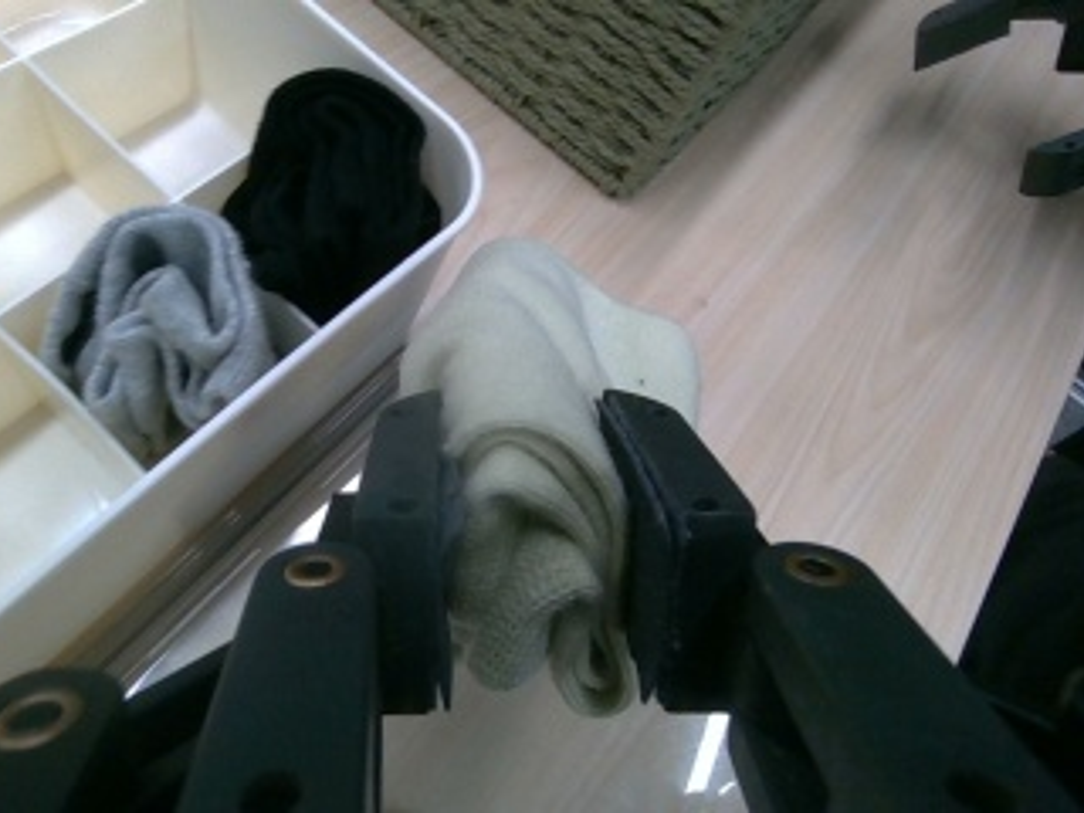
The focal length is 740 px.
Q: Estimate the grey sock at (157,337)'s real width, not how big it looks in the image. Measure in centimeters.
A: roughly 4.9 centimeters
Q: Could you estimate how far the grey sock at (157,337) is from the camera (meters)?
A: roughly 0.162 meters
